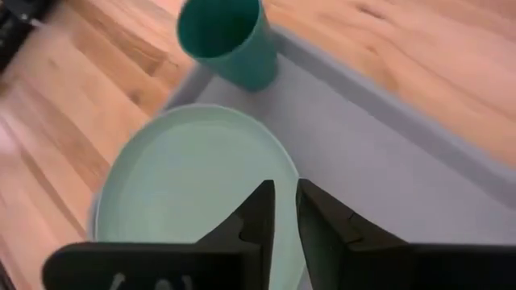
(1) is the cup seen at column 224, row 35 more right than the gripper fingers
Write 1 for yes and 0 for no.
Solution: 0
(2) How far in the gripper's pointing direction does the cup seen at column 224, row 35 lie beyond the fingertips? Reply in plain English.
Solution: The axial distance from the jaws to the cup seen at column 224, row 35 is 199 mm.
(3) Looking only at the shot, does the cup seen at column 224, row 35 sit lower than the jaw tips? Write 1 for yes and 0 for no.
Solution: 0.
